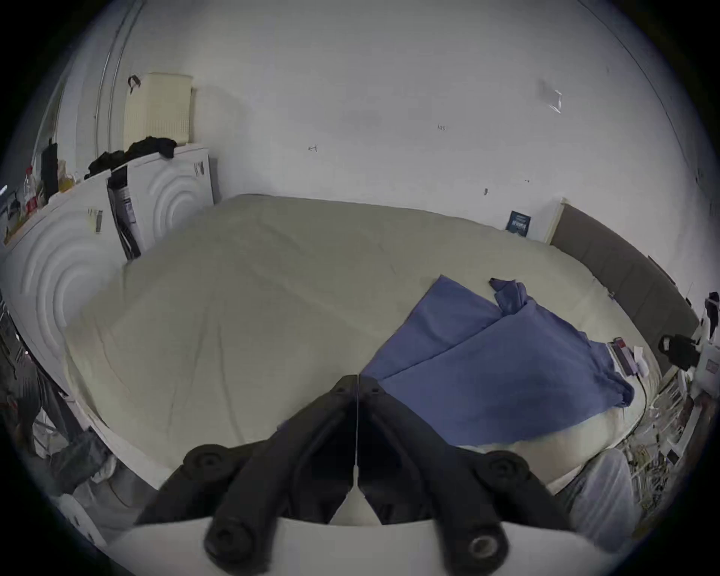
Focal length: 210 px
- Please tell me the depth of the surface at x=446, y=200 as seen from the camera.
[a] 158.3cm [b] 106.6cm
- [b] 106.6cm
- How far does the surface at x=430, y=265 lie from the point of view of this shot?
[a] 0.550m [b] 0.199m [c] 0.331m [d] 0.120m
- [a] 0.550m
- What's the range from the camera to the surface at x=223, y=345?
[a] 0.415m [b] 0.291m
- [b] 0.291m
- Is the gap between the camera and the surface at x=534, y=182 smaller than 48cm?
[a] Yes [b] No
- [b] No
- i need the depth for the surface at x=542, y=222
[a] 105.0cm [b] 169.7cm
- [a] 105.0cm
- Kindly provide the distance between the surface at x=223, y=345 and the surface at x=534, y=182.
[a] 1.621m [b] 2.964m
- [a] 1.621m
